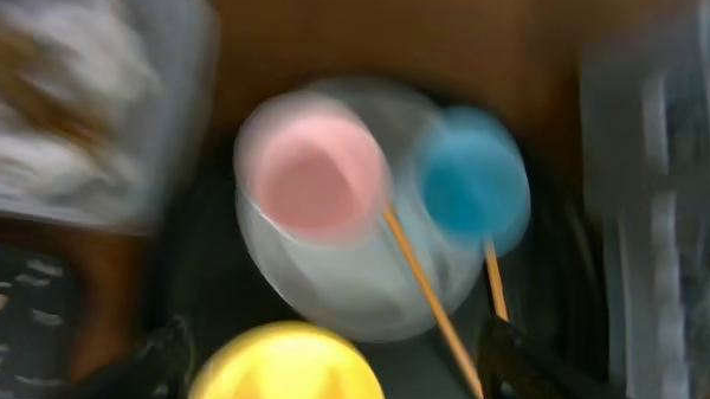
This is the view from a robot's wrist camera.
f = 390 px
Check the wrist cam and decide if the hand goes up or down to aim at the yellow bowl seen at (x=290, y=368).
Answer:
down
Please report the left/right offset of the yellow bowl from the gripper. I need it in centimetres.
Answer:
left: 2.9 cm
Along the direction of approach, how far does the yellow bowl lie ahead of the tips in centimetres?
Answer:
about 10.2 cm
